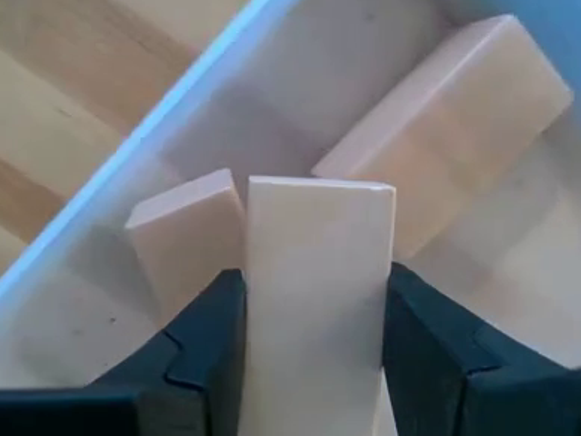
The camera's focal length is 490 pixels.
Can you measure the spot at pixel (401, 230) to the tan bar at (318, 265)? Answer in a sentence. The direct distance between the spot at pixel (401, 230) and the tan bar at (318, 265) works out to 3.9 centimetres.
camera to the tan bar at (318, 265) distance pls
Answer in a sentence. Seen from the camera, the tan bar at (318, 265) lies at a depth of 9.6 centimetres.
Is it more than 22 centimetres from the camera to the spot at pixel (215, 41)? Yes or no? no
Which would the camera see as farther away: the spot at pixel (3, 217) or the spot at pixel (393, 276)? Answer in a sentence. Of the spot at pixel (3, 217) and the spot at pixel (393, 276), the more remote from the camera is the spot at pixel (3, 217).
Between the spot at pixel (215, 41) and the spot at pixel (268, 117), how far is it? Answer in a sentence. The spot at pixel (268, 117) and the spot at pixel (215, 41) are 2.7 centimetres apart.
